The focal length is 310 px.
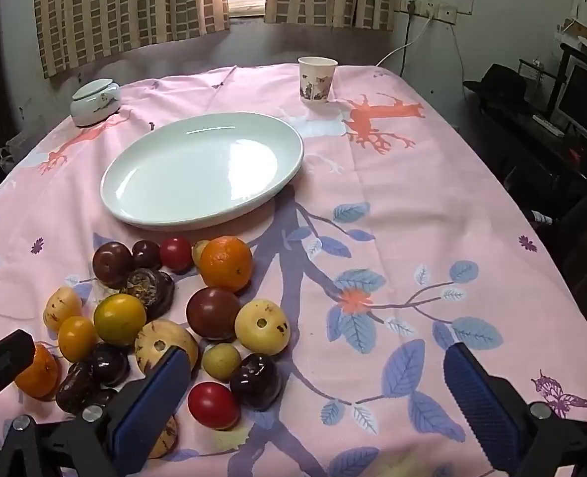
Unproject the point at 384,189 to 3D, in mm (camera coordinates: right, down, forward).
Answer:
(103, -57, 336)

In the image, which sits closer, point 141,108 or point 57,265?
point 57,265

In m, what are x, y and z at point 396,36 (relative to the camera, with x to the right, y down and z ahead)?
(0.401, -0.847, 1.011)

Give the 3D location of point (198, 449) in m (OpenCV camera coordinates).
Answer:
(-0.063, 0.130, 0.151)

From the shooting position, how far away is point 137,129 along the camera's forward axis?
497mm

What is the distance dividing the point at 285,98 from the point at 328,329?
1.592 feet

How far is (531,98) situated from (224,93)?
4.488 ft

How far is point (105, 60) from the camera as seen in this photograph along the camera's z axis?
3.340 feet

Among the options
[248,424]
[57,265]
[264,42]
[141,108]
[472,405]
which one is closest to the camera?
[472,405]

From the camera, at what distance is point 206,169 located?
1.229 ft

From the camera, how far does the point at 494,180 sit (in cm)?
36.1

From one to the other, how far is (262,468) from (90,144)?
602 millimetres

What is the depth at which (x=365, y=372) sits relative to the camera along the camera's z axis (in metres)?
0.19

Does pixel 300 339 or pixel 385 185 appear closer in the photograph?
pixel 300 339

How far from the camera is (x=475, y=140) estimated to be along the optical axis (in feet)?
4.26

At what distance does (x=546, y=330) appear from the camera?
7.53 inches

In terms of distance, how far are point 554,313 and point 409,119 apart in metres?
0.39

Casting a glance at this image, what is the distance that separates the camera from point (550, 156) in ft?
2.22

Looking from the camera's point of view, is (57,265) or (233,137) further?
(233,137)

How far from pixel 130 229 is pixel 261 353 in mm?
213

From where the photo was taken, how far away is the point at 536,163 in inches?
28.91

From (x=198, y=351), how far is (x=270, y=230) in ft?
0.46

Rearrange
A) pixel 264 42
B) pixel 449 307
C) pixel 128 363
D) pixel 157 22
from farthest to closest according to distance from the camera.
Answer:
pixel 264 42 > pixel 157 22 > pixel 449 307 > pixel 128 363
